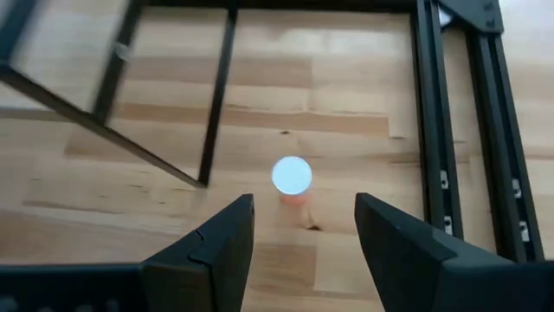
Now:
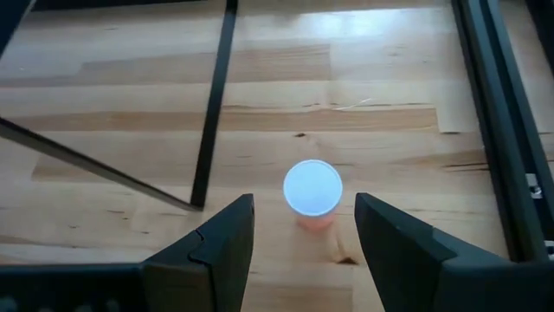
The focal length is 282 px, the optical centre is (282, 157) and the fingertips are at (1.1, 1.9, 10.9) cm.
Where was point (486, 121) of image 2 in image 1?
[422, 131]
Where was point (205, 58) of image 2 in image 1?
[210, 62]
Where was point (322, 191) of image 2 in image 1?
[299, 178]
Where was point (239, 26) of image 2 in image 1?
[238, 36]
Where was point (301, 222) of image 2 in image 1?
[284, 199]
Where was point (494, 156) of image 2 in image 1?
[424, 157]
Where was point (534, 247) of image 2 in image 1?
[438, 220]
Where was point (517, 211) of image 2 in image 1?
[431, 197]
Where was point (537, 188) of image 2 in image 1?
[446, 182]
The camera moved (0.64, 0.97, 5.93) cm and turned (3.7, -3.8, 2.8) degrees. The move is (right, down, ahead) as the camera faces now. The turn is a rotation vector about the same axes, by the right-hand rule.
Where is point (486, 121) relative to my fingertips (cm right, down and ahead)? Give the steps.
Match in image 1: (422, 131)
Lens distortion: small
Corrected for the turn = (422, 131) rotated by (-3.7, 3.8, -2.8) degrees = (444, 141)
Disparity in x = 444 - 486 = -42 px
Pixels from centre = 444 - 282 = 162 px
Depth = (focal length * move right - pixels from centre * move ahead) / disparity = (282 * 0.64 - 162 * 5.93) / (-42) = (180.48 - 960.66) / (-42) = -780.18 / (-42) = 18.6 cm
Right of the camera = (x - centre x) * depth / focal length = (486 - 282) * 18.6 / 282 = 13.5 cm
Down from the camera = (y - centre y) * depth / focal length = (121 - 157) * 18.6 / 282 = -2.4 cm
From the fingertips = (right, down, depth) - fingertips = (13.5, -2.4, 18.6) - (1.1, 1.9, 10.9) = (12.4, -4.3, 7.7) cm
Between the fingers? no
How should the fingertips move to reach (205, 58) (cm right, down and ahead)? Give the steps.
Match in image 1: (210, 62)
Lens distortion: small
Corrected for the turn = (210, 62) rotated by (-3.7, 3.8, -2.8) degrees = (227, 86)
Disparity in y = 86 - 58 = 28 px
Pixels from centre = 86 - 157 = -71 px
Depth = (focal length * move down - pixels from centre * move ahead) / disparity = (282 * 0.97 - (-71) * 5.93) / 28 = (273.54 - (-421.03)) / 28 = 694.57 / 28 = 24.8 cm
Right of the camera = (x - centre x) * depth / focal length = (205 - 282) * 24.8 / 282 = -6.8 cm
Down from the camera = (y - centre y) * depth / focal length = (58 - 157) * 24.8 / 282 = -8.7 cm
From the fingertips = (right, down, depth) - fingertips = (-6.8, -8.7, 24.8) - (1.1, 1.9, 10.9) = (-7.9, -10.6, 13.9) cm
Between the fingers? no
